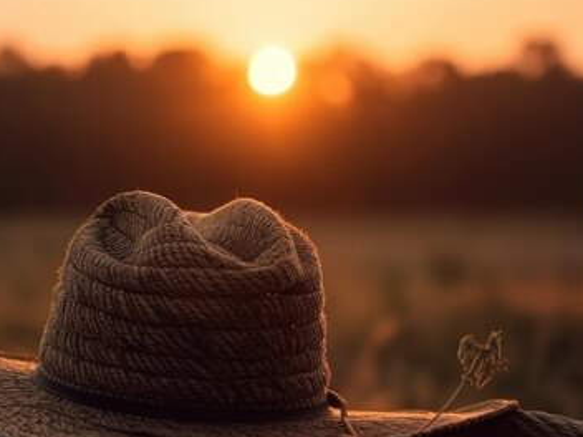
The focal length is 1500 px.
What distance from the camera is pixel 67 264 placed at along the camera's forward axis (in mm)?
2306

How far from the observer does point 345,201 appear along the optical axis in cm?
3654

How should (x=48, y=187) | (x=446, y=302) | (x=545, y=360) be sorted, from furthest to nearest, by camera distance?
(x=48, y=187), (x=446, y=302), (x=545, y=360)

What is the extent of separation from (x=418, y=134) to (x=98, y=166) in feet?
25.9

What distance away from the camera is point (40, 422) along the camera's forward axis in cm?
207

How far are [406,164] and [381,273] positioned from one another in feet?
80.2

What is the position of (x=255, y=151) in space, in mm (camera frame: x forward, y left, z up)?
(33760, 802, 1509)

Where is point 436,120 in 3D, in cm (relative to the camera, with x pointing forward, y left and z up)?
(3773, -362, 246)

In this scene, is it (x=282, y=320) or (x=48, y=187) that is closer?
(x=282, y=320)

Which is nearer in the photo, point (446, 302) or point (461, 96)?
point (446, 302)

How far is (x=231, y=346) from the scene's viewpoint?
216 centimetres

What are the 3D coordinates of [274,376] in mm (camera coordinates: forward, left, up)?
(2205, 26, -232)

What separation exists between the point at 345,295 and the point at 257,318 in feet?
26.4

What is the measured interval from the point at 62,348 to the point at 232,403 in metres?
0.28

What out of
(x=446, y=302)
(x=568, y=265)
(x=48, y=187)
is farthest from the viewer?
(x=48, y=187)

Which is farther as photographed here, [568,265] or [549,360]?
[568,265]

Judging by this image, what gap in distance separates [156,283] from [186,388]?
155 millimetres

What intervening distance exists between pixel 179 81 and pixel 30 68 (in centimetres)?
530

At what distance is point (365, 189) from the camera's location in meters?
36.9

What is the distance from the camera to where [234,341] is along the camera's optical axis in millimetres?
2158

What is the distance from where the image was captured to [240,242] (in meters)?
2.31

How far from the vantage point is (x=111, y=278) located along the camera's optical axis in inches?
85.7

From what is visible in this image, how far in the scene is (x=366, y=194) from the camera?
3685 centimetres
